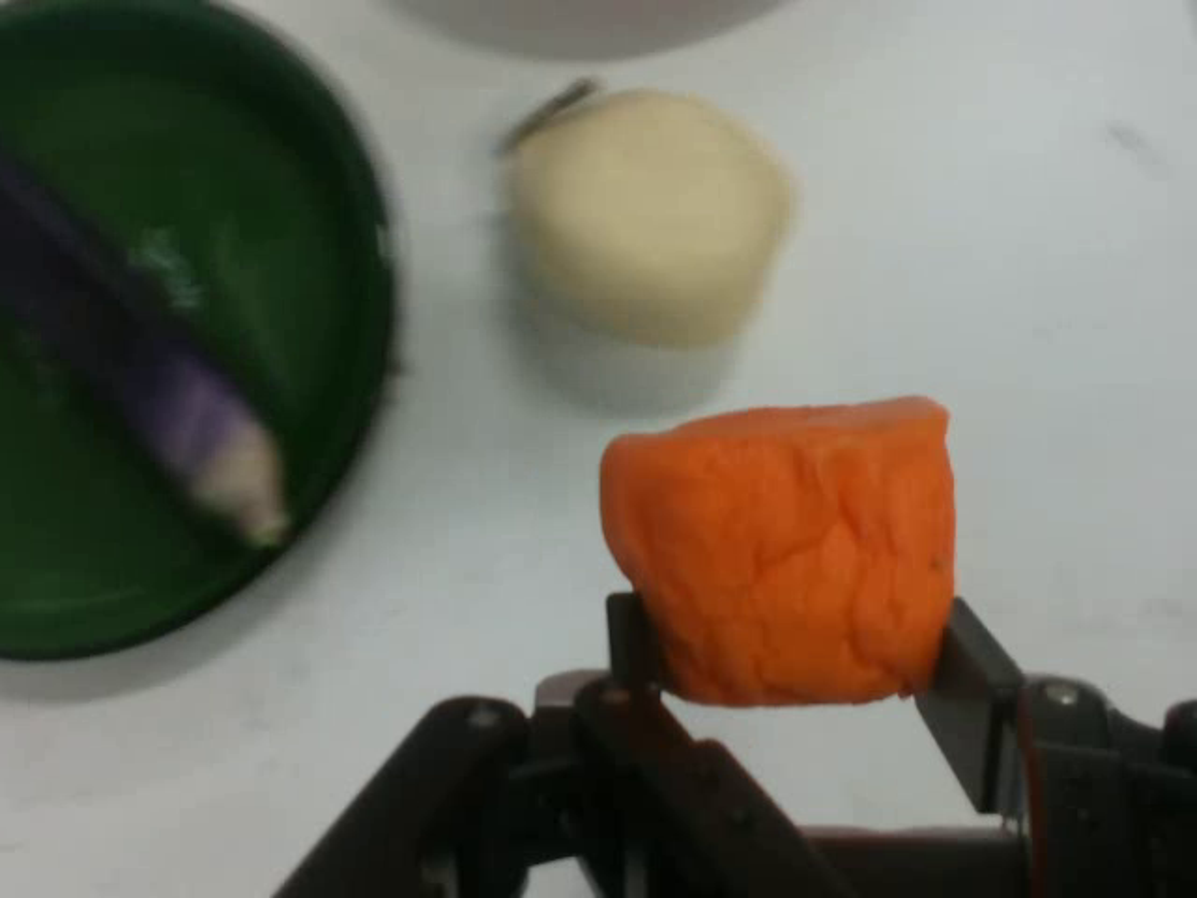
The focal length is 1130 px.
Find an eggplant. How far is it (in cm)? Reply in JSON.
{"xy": [72, 290], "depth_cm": 36.6}
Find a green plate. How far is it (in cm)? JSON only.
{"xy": [169, 116], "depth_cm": 39.6}
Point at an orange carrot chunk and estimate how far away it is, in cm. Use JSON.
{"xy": [782, 537], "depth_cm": 15.5}
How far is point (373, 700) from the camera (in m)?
0.374
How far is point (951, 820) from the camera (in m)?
0.351
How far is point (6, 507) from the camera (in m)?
0.386
